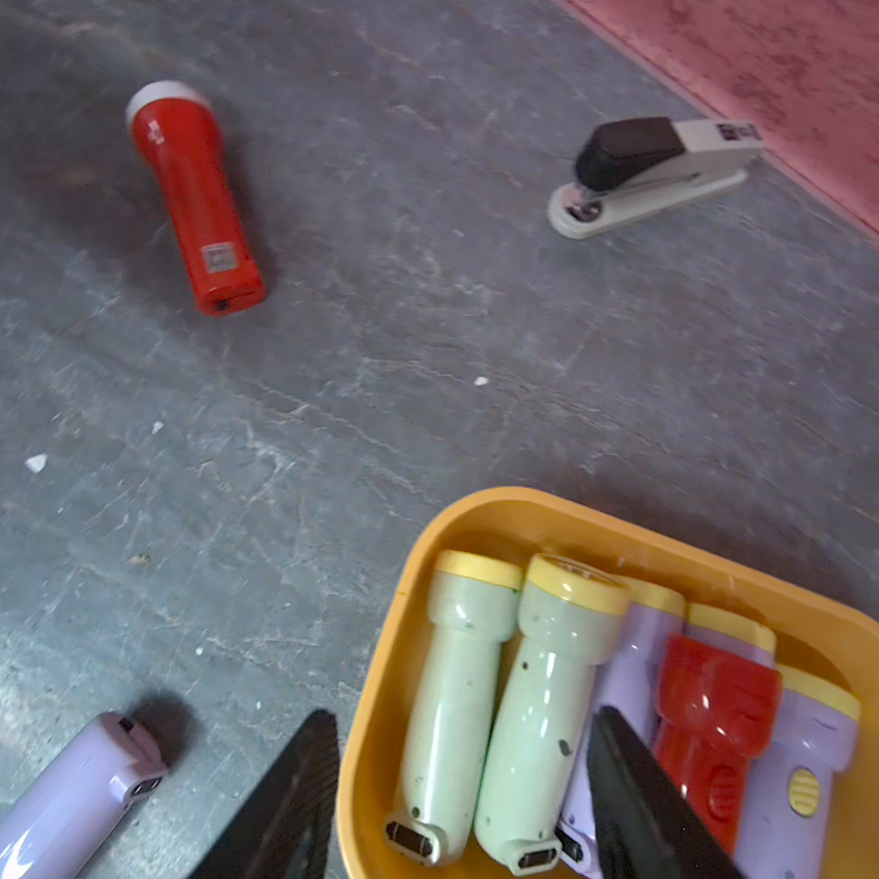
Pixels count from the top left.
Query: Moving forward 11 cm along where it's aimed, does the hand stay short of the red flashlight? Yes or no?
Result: Yes
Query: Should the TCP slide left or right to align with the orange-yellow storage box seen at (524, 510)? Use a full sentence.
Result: The orange-yellow storage box is positioned to the gripper's right.
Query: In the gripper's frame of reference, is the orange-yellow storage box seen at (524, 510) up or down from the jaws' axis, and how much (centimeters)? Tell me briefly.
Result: You'd move 3.9 cm down.
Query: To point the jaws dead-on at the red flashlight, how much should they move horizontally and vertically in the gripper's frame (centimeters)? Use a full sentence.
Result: Centering the claw on the red flashlight means moving it 14.4 cm left and 7.6 cm up.
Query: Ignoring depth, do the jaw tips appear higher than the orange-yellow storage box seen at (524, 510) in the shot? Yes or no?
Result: No.
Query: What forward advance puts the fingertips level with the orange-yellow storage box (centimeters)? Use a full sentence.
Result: The remaining forward travel before the fingers are even with the orange-yellow storage box is 13.6 cm.
